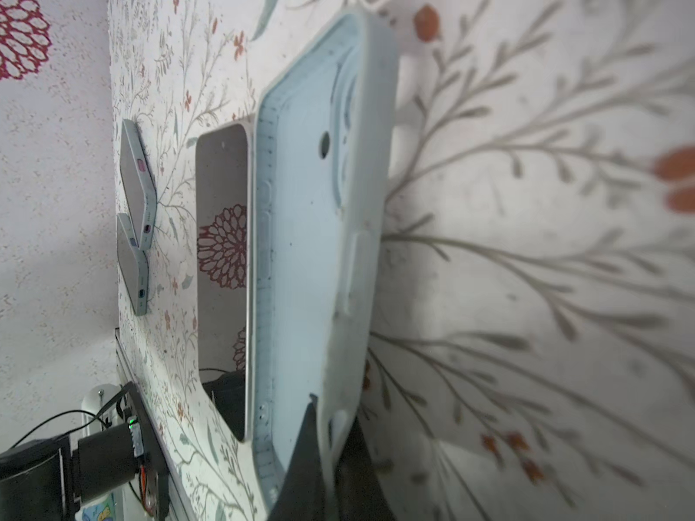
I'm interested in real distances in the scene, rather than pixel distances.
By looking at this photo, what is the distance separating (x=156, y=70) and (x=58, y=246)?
446mm

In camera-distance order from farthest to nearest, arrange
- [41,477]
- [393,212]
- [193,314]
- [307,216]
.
[41,477] > [193,314] > [307,216] > [393,212]

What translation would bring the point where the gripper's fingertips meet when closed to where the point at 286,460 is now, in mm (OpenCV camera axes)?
(-20, 30, 27)

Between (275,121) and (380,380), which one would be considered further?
(275,121)

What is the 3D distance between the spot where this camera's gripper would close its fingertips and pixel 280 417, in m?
0.042

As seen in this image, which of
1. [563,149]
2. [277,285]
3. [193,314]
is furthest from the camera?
[193,314]

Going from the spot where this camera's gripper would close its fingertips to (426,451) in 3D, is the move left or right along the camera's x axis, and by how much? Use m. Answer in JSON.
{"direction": "right", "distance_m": 0.027}

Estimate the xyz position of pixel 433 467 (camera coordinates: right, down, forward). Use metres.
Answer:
(0.022, 0.051, 0.079)

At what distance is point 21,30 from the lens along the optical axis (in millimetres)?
434

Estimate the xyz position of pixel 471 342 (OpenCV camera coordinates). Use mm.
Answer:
(28, 18, 70)

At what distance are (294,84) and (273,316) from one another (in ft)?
0.286

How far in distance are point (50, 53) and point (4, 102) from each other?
10.7 centimetres

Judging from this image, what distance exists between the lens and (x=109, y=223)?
1.794 feet

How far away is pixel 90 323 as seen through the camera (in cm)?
54.7

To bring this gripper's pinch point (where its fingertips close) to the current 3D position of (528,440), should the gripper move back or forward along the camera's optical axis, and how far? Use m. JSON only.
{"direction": "back", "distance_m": 0.032}

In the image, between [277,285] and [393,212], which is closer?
[393,212]

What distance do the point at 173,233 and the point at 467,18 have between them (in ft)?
0.824

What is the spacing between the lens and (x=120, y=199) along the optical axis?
1.438ft

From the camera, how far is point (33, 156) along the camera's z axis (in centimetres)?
46.2

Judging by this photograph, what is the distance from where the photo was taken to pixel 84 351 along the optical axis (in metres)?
0.546

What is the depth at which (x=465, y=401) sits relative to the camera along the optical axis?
0.235 ft

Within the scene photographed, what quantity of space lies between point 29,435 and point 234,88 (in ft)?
2.418

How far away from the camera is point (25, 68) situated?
44.2cm

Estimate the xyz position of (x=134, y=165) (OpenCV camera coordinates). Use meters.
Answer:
(-0.228, -0.095, 0.296)

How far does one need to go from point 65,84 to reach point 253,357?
661mm

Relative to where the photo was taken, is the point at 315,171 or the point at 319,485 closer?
the point at 319,485

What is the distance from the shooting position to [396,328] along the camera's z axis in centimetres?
8.4
